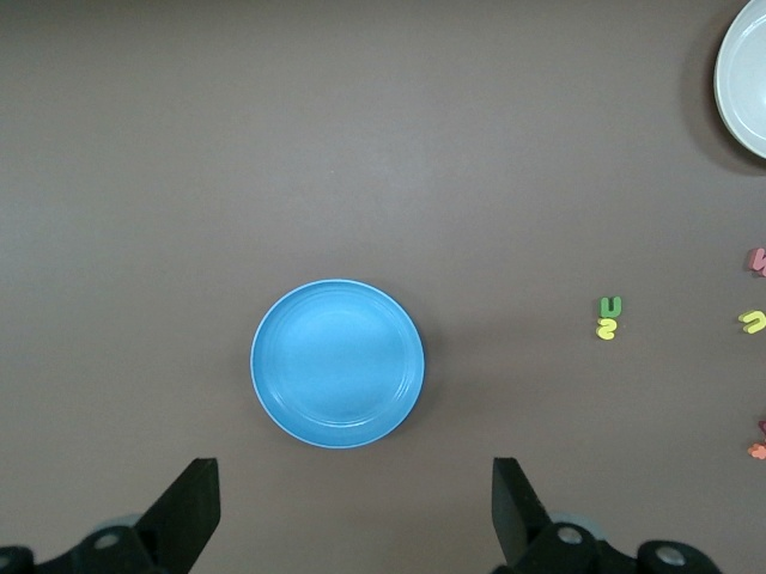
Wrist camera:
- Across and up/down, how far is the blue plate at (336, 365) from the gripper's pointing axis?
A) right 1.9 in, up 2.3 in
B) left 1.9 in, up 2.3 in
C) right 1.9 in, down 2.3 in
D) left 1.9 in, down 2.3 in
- D
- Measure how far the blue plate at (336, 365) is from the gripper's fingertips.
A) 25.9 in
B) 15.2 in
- B
